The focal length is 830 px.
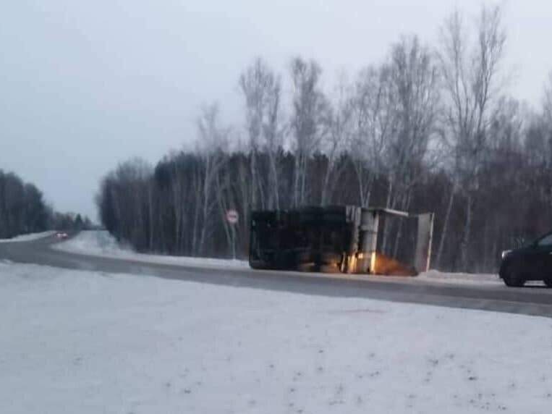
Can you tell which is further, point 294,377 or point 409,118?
point 409,118

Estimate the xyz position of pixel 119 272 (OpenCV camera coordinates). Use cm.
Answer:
(-597, 249, 3171)

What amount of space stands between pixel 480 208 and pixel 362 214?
15178mm

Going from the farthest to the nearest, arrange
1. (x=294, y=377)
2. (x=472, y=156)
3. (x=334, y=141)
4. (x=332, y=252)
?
1. (x=334, y=141)
2. (x=472, y=156)
3. (x=332, y=252)
4. (x=294, y=377)

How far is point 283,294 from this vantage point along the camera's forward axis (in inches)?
794

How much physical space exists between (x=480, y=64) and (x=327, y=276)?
21014 mm

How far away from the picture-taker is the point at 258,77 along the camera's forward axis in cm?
5702

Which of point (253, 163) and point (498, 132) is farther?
point (253, 163)

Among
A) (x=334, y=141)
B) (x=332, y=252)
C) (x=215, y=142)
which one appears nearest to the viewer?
(x=332, y=252)

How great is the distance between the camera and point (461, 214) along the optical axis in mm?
46197

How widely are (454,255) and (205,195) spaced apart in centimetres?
2443

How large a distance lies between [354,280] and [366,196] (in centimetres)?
2610

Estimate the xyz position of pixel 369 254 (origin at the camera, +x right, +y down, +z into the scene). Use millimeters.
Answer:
(3747, 1903, 33527)

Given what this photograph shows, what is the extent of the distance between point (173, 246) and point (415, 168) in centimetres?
3409

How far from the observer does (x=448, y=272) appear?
38.7 metres

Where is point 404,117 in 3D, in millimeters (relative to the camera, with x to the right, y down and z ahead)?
(7387, -5154, 48177)

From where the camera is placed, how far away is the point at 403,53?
49.2 meters

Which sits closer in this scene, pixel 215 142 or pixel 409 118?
pixel 409 118

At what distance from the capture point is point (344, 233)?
32332 mm

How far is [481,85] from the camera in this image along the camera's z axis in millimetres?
44139

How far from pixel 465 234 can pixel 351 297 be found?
2591 centimetres

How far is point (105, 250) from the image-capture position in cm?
7321

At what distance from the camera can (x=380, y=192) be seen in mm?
52015
